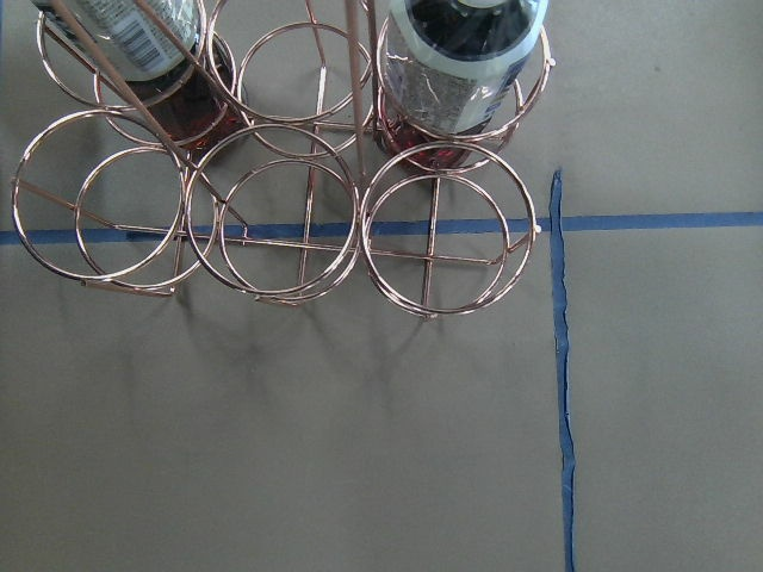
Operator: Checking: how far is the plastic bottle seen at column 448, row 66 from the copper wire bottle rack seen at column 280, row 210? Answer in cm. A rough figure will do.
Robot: 20
